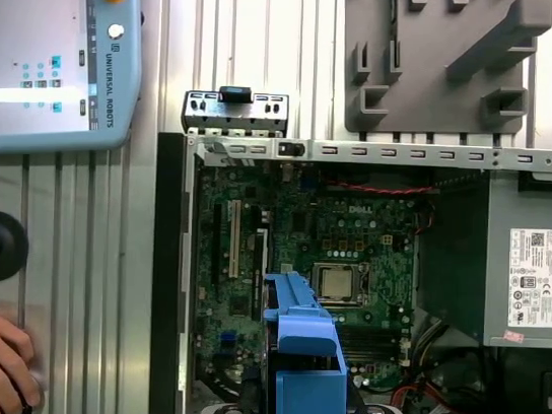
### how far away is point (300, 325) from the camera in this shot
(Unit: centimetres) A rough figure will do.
12 cm.

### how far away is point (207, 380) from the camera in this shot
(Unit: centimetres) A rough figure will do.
41 cm.

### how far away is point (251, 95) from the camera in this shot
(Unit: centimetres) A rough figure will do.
35 cm.

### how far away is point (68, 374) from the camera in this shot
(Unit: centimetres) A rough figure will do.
46 cm.

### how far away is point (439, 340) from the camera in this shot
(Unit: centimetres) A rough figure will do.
45 cm.

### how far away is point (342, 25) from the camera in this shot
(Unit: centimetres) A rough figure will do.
48 cm.

